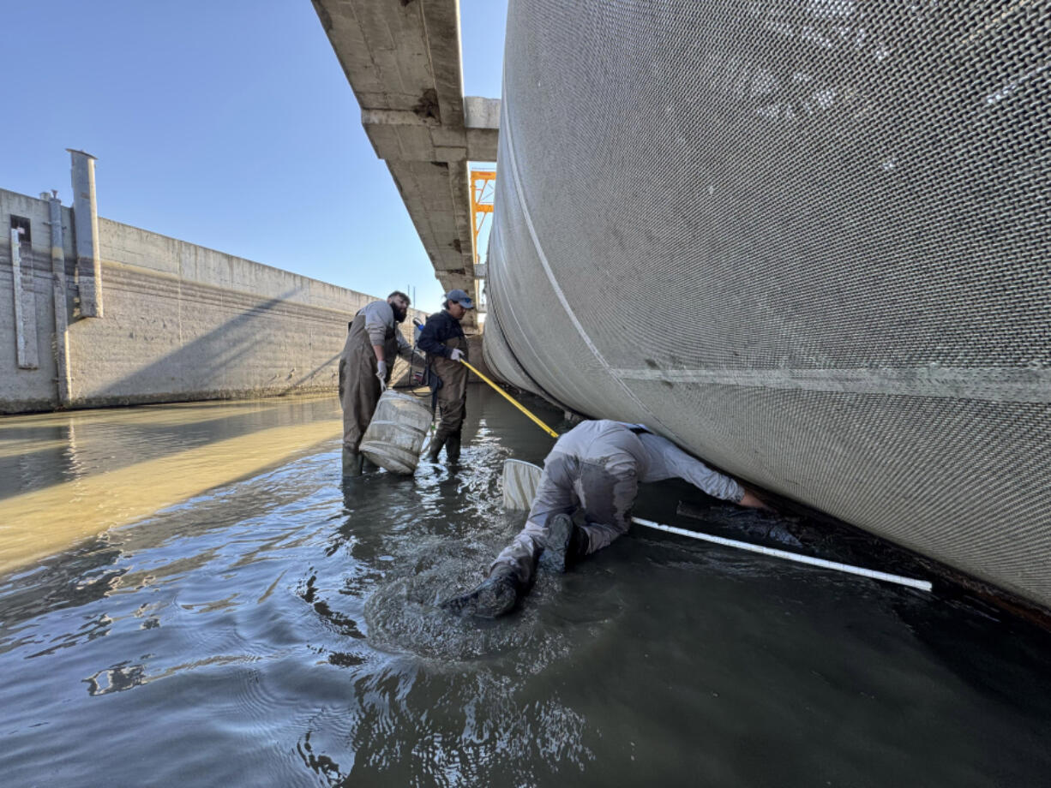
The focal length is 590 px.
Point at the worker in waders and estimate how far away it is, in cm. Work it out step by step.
Position in the image: (599, 499)
Endpoints: (441, 606), (675, 445)
Span in pixels = √((675 − 441)² + (606 − 445)²) = 284 px
True span ≈ 116.1 cm
Depth = focal length × true span / span in pixels = 590 × 116.1 / 284 = 241.2 cm
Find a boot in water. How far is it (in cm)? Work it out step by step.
Position in the image: (488, 596)
Endpoints: (446, 611), (520, 582)
Span in pixels = √((520 − 446)² + (611 − 582)²) = 79 px
True span ≈ 26.7 cm
Depth = focal length × true span / span in pixels = 590 × 26.7 / 79 = 199.4 cm
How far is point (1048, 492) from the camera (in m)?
1.197
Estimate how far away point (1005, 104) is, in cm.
97.9
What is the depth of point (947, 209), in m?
1.067
